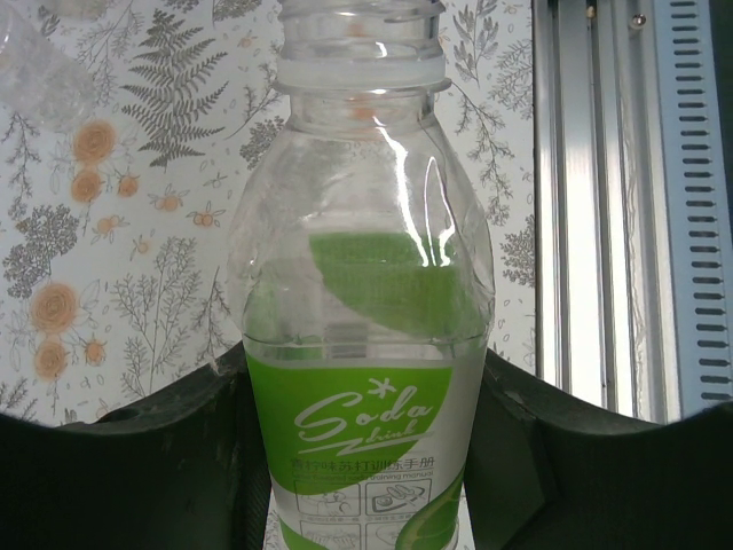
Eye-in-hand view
Need depth of the spot at x=23, y=224 from the camera. (Unit: cm) Answer: around 38.4 cm
Need depth of the green label located at x=367, y=447 from the camera. (Unit: cm) Answer: around 9.4 cm
Need depth of the spot at x=294, y=274 from the camera. (Unit: cm) Answer: around 8.5 cm
